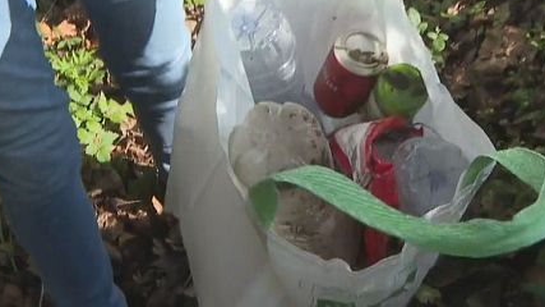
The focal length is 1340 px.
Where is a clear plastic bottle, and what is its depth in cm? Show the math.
Pixel: (267, 53)
Endpoints: (249, 1), (285, 101)
Size in pixels = √((285 - 249)² + (101 - 1)²) = 106 px
Actual size ≈ 12.8 cm
Depth = focal length × actual size / size in pixels = 1340 × 12.8 / 106 = 161.8 cm
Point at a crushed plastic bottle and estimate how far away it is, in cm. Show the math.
Pixel: (286, 152)
Endpoints: (254, 106), (350, 265)
Size in pixels = √((350 - 254)² + (265 - 106)²) = 186 px
Actual size ≈ 20.4 cm
Depth = focal length × actual size / size in pixels = 1340 × 20.4 / 186 = 147.0 cm
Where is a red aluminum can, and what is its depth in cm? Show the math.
Pixel: (350, 73)
Endpoints: (326, 113), (373, 35)
Size in pixels = √((373 - 326)² + (113 - 35)²) = 91 px
Actual size ≈ 10.8 cm
Depth = focal length × actual size / size in pixels = 1340 × 10.8 / 91 = 159.0 cm
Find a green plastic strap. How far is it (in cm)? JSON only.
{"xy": [428, 230], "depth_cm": 125.4}
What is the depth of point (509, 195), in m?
1.81
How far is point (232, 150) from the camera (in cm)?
146.9
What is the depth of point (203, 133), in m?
1.50
